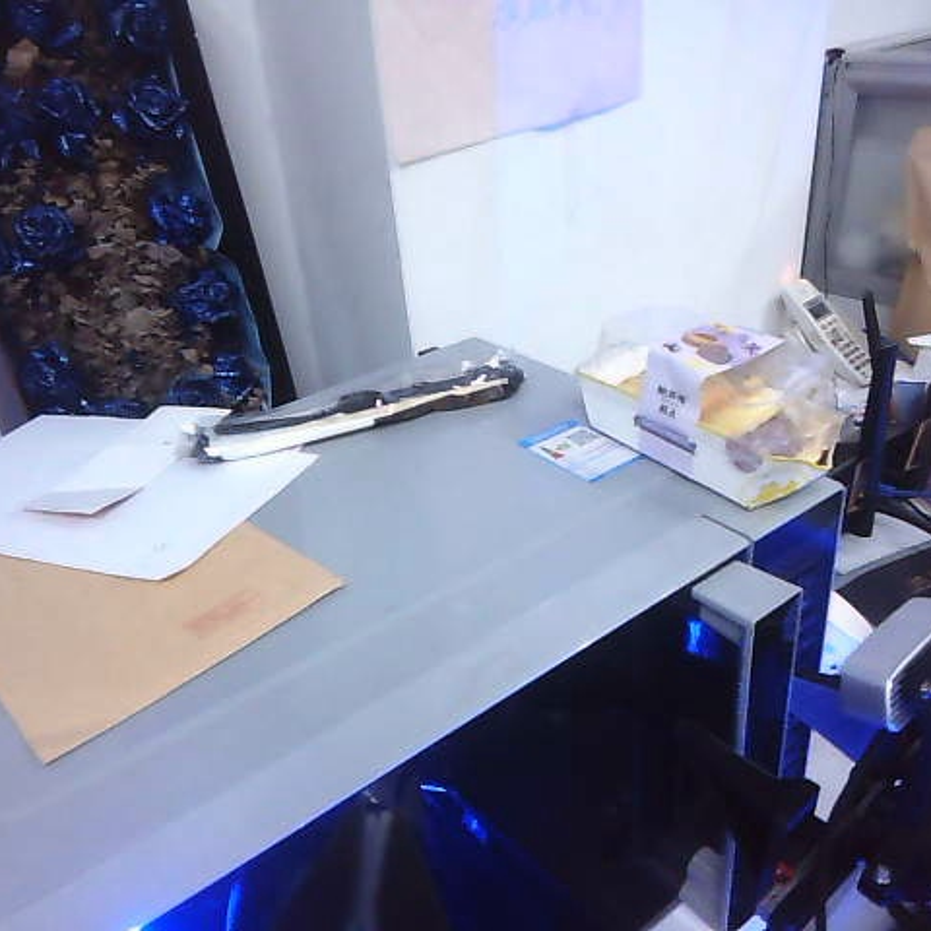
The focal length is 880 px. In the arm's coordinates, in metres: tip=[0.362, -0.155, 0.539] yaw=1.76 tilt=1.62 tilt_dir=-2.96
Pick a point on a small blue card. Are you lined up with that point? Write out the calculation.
Small blue card: at (578, 447)
Going straight down, the gripper lands: below the image
Gap right in the image ≈ 0.055 m
Gap up in the image ≈ 0.401 m
Image right, in the arm's axes = (cos(yaw), sin(yaw)) = (cos(1.76), sin(1.76)) = (-0.188, 0.982)
Image up, in the arm's axes = (-sin(yaw), cos(yaw)) = (-0.982, -0.188)
Move = gap right × image right + gap up × image up = 0.055 × (-0.188, 0.982) + 0.401 × (-0.982, -0.188) = (-0.404, -0.021) m
Goal = tip + move = (0.362, -0.155) + (-0.404, -0.021) = (-0.042, -0.176) m
Distance to move = √((-0.404)² + (-0.021)²) = 0.405 m
Lined up (within 0.02 m)? 0.405 ≥ 0.02, so no
